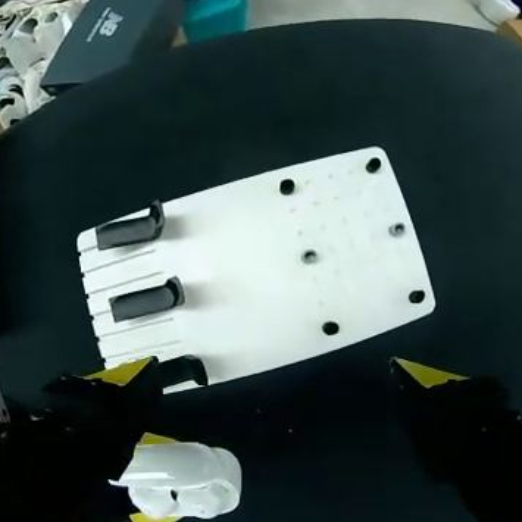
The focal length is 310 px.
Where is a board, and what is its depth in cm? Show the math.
Location: (284, 247)
Edges: (226, 183), (280, 367)
Apparent span = sqrt((280 - 226)^2 + (367 - 183)^2) = 192 px
Real span: about 16.0 cm
Distance from the camera = focal length * real span / apparent span = 310 * 16.0 / 192 = 25.8 cm
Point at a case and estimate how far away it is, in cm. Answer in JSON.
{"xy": [183, 480], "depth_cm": 8.7}
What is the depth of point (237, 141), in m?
0.272
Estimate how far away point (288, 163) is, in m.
0.270
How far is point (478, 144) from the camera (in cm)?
28.0
